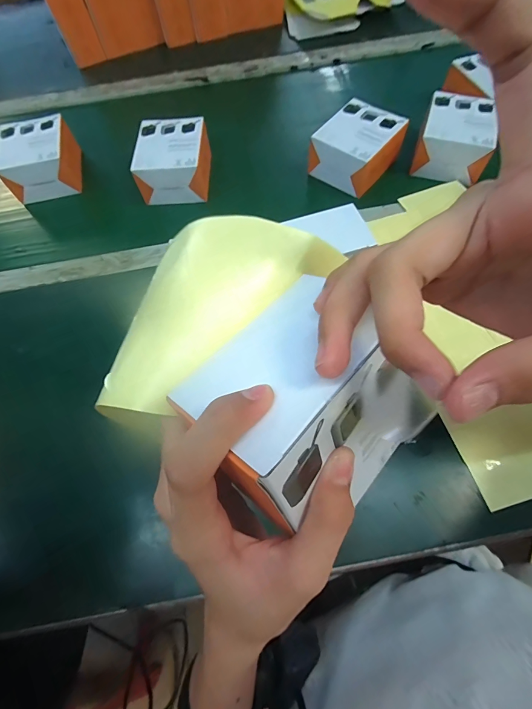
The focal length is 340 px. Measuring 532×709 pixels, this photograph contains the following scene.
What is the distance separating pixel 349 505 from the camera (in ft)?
0.474

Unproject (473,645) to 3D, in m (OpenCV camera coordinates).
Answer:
(0.118, 0.165, 0.191)

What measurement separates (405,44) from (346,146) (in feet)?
1.474

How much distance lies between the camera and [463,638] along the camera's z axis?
199mm

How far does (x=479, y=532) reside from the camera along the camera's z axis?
0.317 meters

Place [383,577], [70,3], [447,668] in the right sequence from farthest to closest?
[70,3] > [383,577] > [447,668]

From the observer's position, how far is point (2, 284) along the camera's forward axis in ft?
1.579

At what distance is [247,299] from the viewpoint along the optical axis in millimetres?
165

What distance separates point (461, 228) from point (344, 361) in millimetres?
60

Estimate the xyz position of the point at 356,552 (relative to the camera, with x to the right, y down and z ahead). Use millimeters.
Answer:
(86, 189, 321)

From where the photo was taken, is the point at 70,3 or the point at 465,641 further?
the point at 70,3

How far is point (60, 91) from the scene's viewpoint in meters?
0.678

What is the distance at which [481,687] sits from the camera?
165mm

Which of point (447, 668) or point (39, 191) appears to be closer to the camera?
point (447, 668)

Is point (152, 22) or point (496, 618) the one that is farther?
point (152, 22)

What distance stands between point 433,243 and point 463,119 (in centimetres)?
54.8

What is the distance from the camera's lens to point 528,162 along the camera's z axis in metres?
0.101

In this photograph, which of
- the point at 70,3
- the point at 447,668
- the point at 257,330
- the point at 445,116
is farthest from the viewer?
the point at 70,3

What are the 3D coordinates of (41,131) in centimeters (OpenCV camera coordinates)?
(-35.7, -35.4, 53.7)

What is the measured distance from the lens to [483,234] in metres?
0.117

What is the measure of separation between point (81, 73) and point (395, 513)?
998 millimetres

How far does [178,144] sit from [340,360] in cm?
52.3

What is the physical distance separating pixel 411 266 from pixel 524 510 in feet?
1.134
